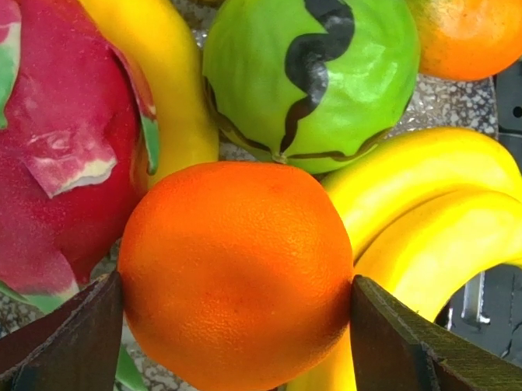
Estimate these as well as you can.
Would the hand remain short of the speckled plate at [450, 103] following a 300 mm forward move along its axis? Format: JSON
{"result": false}
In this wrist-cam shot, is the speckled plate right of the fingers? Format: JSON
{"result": true}
